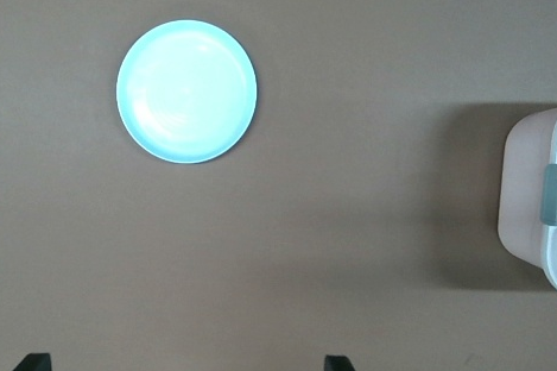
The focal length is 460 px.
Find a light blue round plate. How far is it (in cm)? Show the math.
Position in the image: (187, 83)
Opposite edges: (186, 20), (186, 162)
Apparent size = 162 - 20 = 142 px
Physical size: about 18.4 cm
Distance = focal length * physical size / apparent size = 460 * 18.4 / 142 = 59.6 cm
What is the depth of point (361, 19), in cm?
60.8
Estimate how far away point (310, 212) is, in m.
0.64
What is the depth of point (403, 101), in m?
0.62
